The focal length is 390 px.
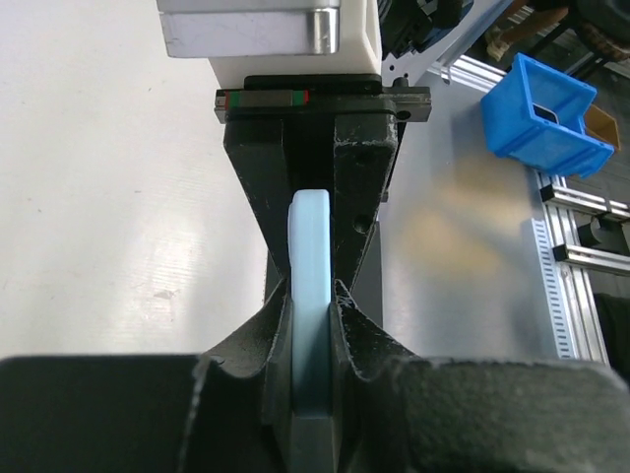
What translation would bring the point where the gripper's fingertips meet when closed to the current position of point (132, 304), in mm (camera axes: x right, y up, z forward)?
(-202, -51, 274)

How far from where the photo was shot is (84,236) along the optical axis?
42.7 cm

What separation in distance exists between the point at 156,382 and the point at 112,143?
0.520 m

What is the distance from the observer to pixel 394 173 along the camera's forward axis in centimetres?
64.1

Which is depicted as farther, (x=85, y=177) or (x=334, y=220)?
(x=85, y=177)

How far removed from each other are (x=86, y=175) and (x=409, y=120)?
1.404 ft

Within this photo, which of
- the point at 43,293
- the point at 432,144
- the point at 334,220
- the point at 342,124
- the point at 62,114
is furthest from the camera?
the point at 432,144

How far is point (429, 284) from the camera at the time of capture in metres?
0.594

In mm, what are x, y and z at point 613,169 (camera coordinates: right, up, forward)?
(1894, 464, 2439)

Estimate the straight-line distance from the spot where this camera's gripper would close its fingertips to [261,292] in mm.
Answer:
348

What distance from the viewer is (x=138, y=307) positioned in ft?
1.392

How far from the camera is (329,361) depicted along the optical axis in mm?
113

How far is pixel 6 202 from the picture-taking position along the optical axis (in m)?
0.408

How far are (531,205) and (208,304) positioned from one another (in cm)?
64.8

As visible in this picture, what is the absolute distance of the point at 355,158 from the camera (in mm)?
141

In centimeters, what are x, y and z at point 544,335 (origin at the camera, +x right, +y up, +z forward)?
(39.0, -15.9, 65.6)

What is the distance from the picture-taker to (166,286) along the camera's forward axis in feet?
1.457

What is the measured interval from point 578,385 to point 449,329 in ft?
1.928

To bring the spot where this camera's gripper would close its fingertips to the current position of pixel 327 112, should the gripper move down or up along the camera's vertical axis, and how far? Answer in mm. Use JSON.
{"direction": "up", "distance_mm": 63}

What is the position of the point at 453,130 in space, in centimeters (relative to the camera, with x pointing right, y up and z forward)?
(26.3, 21.7, 74.4)

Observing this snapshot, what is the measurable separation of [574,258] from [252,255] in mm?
617

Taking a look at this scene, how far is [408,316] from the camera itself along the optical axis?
558mm

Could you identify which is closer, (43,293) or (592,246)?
(43,293)

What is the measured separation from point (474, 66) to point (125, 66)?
70.8 cm

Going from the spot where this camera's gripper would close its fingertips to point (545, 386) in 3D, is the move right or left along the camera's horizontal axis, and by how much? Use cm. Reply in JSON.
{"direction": "right", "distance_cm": 2.1}

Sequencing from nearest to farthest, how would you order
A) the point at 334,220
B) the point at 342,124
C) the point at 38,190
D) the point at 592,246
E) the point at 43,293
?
1. the point at 342,124
2. the point at 334,220
3. the point at 43,293
4. the point at 38,190
5. the point at 592,246

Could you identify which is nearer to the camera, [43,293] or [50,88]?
[43,293]
